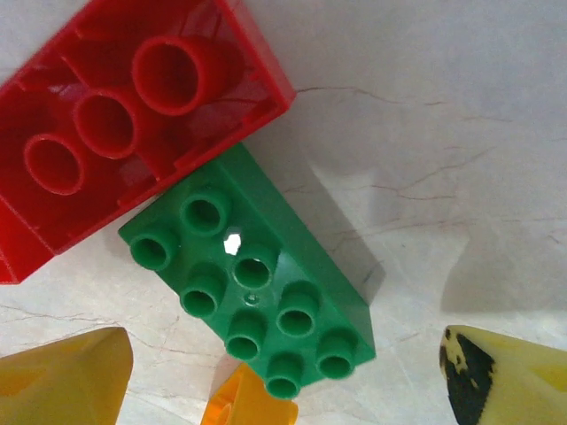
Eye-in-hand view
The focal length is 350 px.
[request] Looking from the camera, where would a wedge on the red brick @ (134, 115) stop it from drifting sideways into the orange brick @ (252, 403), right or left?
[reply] right
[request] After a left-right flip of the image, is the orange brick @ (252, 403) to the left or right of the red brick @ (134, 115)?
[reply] left
